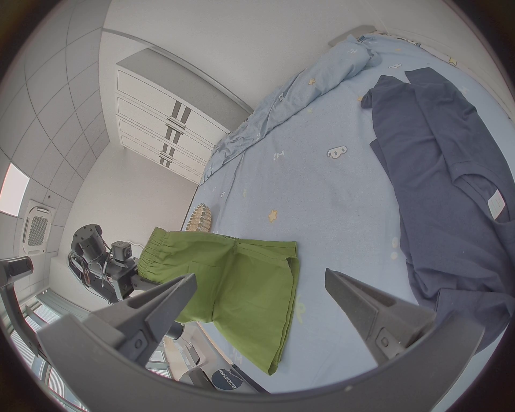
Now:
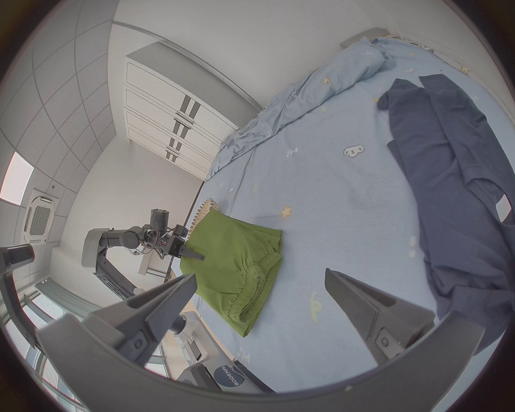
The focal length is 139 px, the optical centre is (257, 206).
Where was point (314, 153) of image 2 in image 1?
[299, 156]
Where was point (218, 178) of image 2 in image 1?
[211, 182]
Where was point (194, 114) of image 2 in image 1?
[185, 119]
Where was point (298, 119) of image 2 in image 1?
[285, 121]
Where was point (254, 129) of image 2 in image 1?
[243, 133]
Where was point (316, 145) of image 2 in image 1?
[301, 147]
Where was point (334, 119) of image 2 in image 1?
[319, 120]
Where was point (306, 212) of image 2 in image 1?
[291, 215]
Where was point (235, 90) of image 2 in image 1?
[226, 94]
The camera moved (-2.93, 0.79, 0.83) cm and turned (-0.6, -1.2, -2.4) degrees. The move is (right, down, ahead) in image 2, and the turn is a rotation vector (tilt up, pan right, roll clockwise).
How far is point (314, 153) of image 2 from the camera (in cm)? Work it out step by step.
Same point in image 1: (299, 156)
Lens distortion: too large to triangulate
Depth ≈ 38.5 cm
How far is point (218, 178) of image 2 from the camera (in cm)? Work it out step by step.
Same point in image 1: (211, 182)
Lens distortion: small
Without the rotation = (211, 182) rotated by (0.6, 1.2, 2.4) degrees = (215, 179)
Parallax in x = 215 - 218 = -3 px, too small to triangulate
Depth ≈ 109.9 cm
